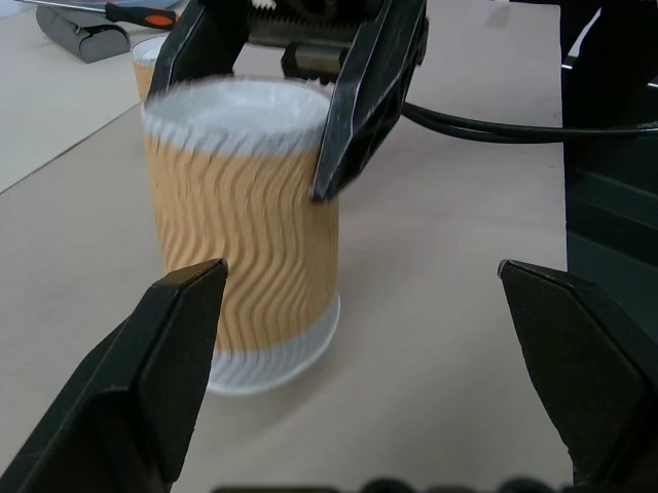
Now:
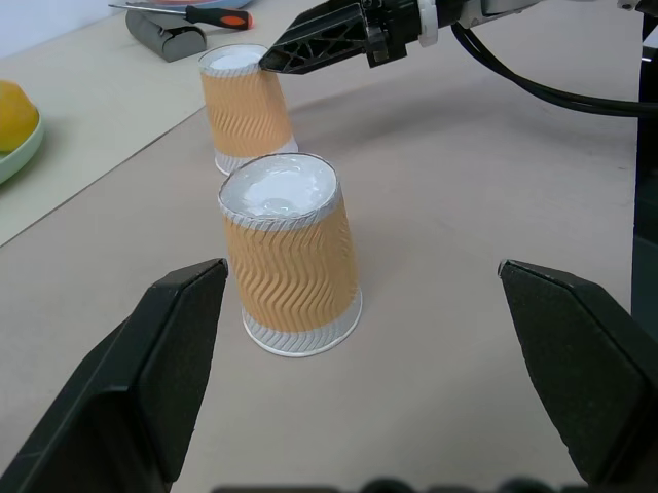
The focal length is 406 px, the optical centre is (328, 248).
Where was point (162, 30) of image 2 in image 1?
[78, 28]
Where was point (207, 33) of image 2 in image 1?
[130, 33]
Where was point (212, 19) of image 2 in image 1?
[135, 17]
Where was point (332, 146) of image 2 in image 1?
hidden
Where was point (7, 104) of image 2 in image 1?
out of view
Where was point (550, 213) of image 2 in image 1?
[489, 211]
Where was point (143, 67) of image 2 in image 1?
[58, 68]
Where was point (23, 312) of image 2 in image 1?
out of view
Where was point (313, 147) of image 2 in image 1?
hidden
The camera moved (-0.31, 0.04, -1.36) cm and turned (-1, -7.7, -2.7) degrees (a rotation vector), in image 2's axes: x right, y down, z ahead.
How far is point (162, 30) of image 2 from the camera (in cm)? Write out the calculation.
Same point in image 1: (78, 28)
Lens distortion: small
Without the rotation = (78, 28) rotated by (1, 7.7, 2.7) degrees = (156, 24)
Disparity in x = 156 - 162 = -6 px, too small to triangulate
Depth ≈ 51.0 cm
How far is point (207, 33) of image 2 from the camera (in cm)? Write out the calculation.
Same point in image 1: (130, 33)
Lens distortion: small
Without the rotation = (130, 33) rotated by (1, 7.7, 2.7) degrees = (202, 28)
Disparity in x = 202 - 207 = -5 px, too small to triangulate
Depth ≈ 59.2 cm
